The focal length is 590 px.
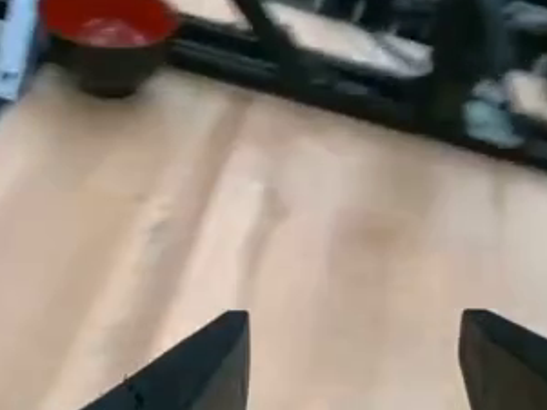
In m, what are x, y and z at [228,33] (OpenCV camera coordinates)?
(-0.044, -0.167, 0.583)

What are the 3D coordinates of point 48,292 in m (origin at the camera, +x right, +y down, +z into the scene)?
(-0.139, 0.055, 0.365)

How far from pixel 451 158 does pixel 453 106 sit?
4.9 centimetres

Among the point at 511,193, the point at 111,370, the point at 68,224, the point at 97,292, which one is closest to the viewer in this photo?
the point at 111,370

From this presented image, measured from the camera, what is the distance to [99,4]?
511 mm

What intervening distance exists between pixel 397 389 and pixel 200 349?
0.306 m

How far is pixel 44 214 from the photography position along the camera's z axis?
0.407 m

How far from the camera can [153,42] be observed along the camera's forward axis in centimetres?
46.5

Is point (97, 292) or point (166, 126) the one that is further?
point (166, 126)

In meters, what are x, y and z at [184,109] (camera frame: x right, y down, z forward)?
(-0.077, -0.083, 0.520)

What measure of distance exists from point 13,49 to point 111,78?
88 millimetres

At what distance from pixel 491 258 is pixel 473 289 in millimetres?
41

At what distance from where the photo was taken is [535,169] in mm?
560

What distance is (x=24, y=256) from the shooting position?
380 millimetres

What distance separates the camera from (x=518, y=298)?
43.6 centimetres

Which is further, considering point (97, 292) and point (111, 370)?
point (97, 292)

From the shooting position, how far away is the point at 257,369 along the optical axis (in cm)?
35.3

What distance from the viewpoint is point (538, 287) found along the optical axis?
44.8 cm

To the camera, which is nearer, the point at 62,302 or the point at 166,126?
the point at 62,302

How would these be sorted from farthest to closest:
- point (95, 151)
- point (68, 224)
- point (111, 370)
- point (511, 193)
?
point (511, 193) → point (95, 151) → point (68, 224) → point (111, 370)

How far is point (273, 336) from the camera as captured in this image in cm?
37.2

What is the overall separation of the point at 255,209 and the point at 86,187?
0.124 meters

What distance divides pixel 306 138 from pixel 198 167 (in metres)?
0.108
